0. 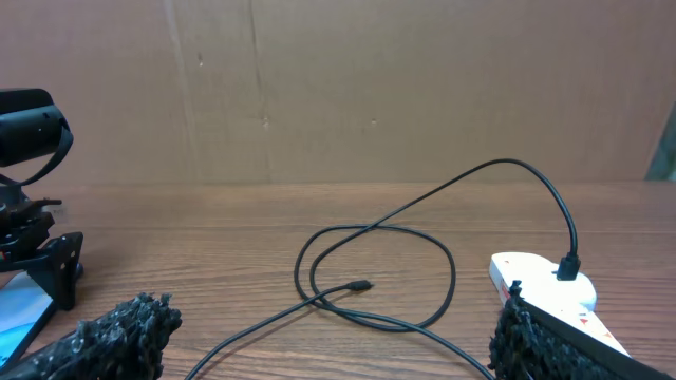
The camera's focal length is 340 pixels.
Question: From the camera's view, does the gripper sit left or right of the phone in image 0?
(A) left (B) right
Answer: B

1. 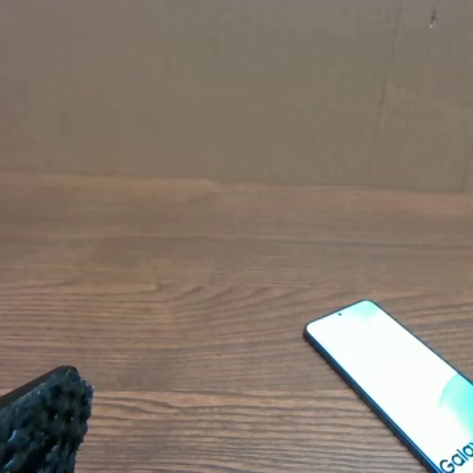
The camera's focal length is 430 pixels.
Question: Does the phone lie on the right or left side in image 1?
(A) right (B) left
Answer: A

